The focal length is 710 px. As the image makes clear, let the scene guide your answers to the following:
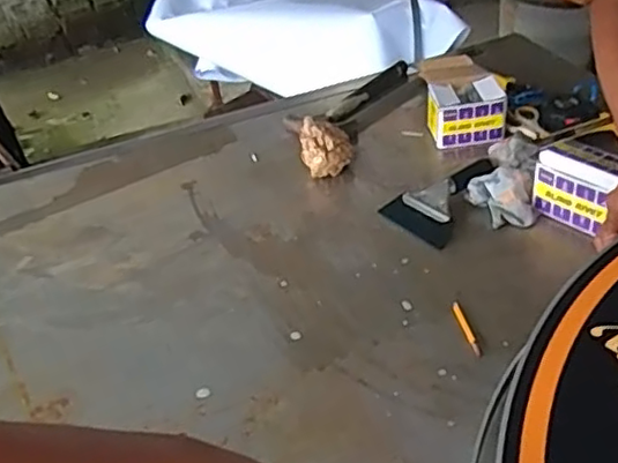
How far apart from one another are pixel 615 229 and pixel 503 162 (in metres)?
0.337

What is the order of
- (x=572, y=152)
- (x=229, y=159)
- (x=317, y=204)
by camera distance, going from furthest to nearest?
(x=229, y=159) → (x=317, y=204) → (x=572, y=152)

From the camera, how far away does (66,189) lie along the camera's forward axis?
1.194m

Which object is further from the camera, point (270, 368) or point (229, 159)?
point (229, 159)

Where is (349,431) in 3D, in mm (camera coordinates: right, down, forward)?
(43, 210, 753)

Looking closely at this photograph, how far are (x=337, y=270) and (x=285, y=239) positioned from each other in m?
0.107

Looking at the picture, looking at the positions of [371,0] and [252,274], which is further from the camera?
[371,0]

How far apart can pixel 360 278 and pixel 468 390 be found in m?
0.224

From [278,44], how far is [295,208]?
77.9 cm

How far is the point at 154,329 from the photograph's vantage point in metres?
0.911

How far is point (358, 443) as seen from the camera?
740 millimetres

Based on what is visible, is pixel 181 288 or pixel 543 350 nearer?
pixel 543 350

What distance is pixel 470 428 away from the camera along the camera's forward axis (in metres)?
0.734

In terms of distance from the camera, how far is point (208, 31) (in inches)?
72.53

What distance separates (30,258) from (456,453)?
2.197 feet

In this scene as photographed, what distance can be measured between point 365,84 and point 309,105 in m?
0.125

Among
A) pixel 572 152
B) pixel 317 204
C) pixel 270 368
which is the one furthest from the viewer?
pixel 317 204

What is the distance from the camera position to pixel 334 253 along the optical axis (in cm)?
98.6

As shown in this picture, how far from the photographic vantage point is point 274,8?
1.778m

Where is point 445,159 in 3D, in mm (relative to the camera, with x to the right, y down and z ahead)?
(226, -119, 1173)

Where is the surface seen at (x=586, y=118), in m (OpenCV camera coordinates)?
(0.456, -0.186, 1.145)

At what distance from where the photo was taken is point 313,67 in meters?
1.672

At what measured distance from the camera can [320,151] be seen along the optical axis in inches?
43.53
